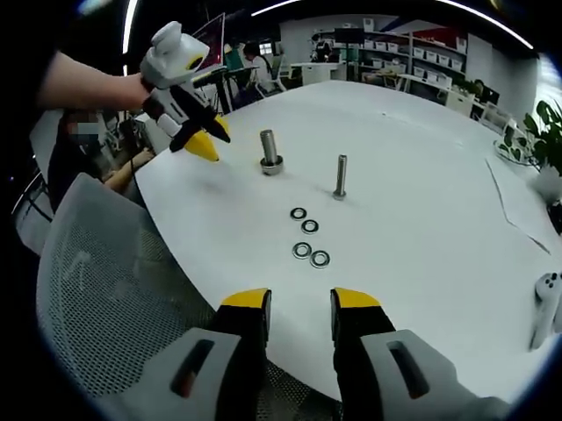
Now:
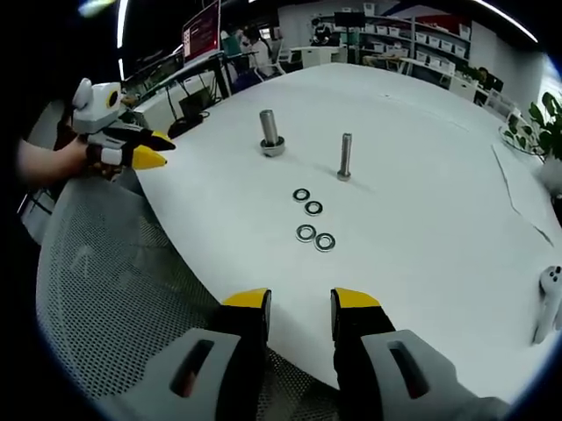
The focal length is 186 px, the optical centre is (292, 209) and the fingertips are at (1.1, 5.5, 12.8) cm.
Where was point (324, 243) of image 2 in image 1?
[320, 260]
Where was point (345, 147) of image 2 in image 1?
[341, 168]
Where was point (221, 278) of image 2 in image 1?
[219, 290]
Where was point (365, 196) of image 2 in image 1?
[360, 214]
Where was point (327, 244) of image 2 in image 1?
[322, 261]
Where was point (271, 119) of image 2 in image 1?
[271, 139]
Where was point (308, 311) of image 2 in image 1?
[307, 322]
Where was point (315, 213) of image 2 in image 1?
[311, 231]
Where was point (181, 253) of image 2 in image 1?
[179, 265]
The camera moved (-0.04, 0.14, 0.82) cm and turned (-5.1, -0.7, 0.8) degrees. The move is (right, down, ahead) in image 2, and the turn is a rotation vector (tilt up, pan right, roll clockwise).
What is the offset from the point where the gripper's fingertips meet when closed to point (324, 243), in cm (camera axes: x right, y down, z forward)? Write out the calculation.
Match in image 1: (320, 260)
Lens distortion: small
With the camera's turn undone = (320, 260) rotated by (5.1, 0.7, -0.8) degrees = (322, 242)
Parallax in x = 322 − 324 = -2 px, too small to triangulate
Depth by eye ≈ 17.4 cm
Right of the camera = (x − centre x) × depth / focal length = (324 − 292) × 17.4 / 186 = 3.0 cm
Down from the camera = (y − centre y) × depth / focal length = (243 − 209) × 17.4 / 186 = 3.2 cm
From the fingertips = (right, down, depth) − fingertips = (3.0, 3.2, 17.4) − (1.1, 5.5, 12.8) = (1.9, -2.3, 4.6) cm
Would the fingertips close on that exact spot? no
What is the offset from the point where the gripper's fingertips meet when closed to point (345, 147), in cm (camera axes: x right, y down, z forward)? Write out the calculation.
Match in image 1: (341, 168)
Lens distortion: small
With the camera's turn undone = (341, 168) rotated by (5.1, 0.7, -0.8) degrees = (344, 149)
Parallax in y = 149 − 147 = 2 px, too small to triangulate
Depth by eye ≈ 18.8 cm
Right of the camera ≈ 5.7 cm
Down from the camera ≈ -6.7 cm
From the fingertips = (right, down, depth) − fingertips = (5.7, -6.7, 18.8) − (1.1, 5.5, 12.8) = (4.6, -12.2, 6.0) cm
Would the fingertips close on that exact spot? no
